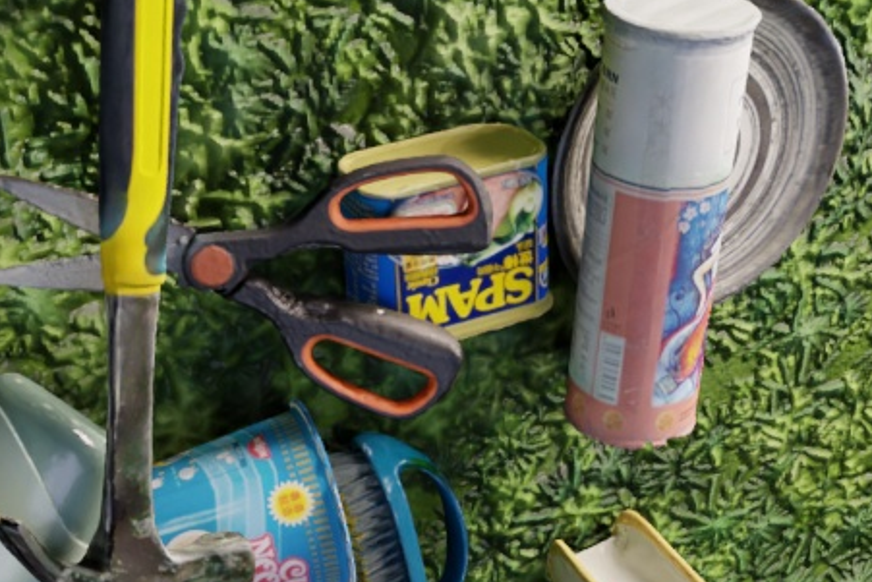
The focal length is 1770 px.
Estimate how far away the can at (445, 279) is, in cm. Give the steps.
Edges: (462, 125), (462, 339)
Actual span ≈ 10.2 cm
Apparent span = 339 - 125 = 214 px
Depth = focal length · actual span / apparent span = 1770 · 10.2 / 214 = 84.4 cm
